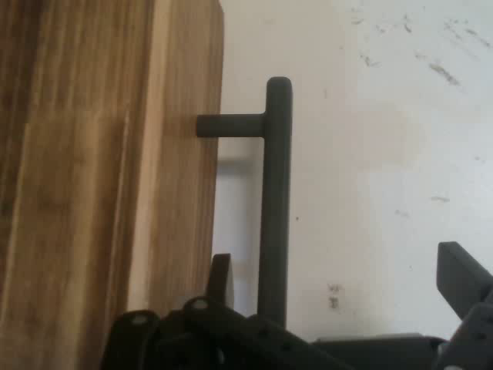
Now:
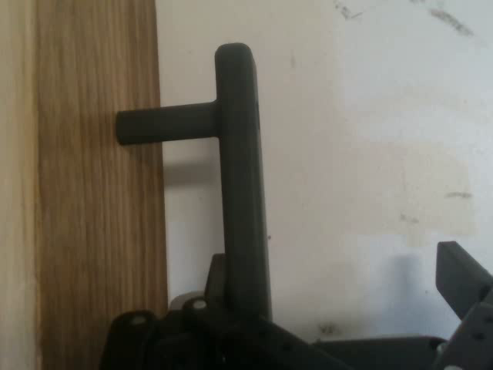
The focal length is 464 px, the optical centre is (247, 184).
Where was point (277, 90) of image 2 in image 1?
[311, 112]
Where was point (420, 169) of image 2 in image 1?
[413, 179]
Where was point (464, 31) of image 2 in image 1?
[453, 82]
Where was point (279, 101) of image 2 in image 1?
[312, 120]
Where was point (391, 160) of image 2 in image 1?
[392, 170]
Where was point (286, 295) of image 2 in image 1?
[305, 263]
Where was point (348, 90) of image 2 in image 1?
[364, 117]
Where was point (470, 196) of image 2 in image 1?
[448, 200]
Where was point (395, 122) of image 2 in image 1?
[397, 143]
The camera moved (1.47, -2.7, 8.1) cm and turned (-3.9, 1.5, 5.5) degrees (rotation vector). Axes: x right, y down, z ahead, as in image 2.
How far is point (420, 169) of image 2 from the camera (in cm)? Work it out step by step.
In image 1: (413, 179)
Lens distortion: small
Corrected for the turn = (413, 179) rotated by (3.9, -1.5, -5.5) degrees = (397, 132)
Disparity in y = 132 − 169 = -37 px
Pixels from centre = 132 − 184 = -52 px
Depth = (focal length × move down − pixels from centre × move ahead) ÷ disparity = (464 × (-2.7) − (-52) × 8.1) ÷ (-37) = (-1252.8 − (-421.2)) ÷ (-37) = -831.6 ÷ (-37) = 22.5 cm
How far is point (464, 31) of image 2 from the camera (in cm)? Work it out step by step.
In image 1: (453, 82)
Lens distortion: small
Corrected for the turn = (453, 82) rotated by (3.9, -1.5, -5.5) degrees = (430, 31)
Disparity in x = 430 − 464 = -34 px
Pixels from centre = 430 − 247 = 183 px
Depth = (focal length × move right − pixels from centre × move ahead) ÷ disparity = (464 × 1.47 − 183 × 8.1) ÷ (-34) = (682.08 − 1482.3) ÷ (-34) = -800.22 ÷ (-34) = 23.5 cm
